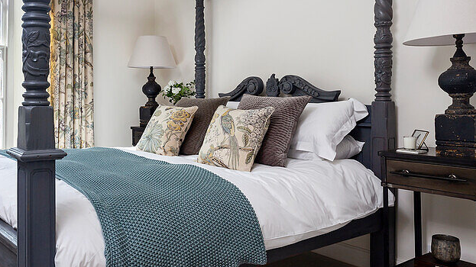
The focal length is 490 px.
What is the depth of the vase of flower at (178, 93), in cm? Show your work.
Opposite edges: (161, 92), (195, 92)
Actual size: about 31.7 cm
Apparent size = 195 - 161 = 34 px
Depth = focal length * actual size / apparent size = 490 * 31.7 / 34 = 456.9 cm
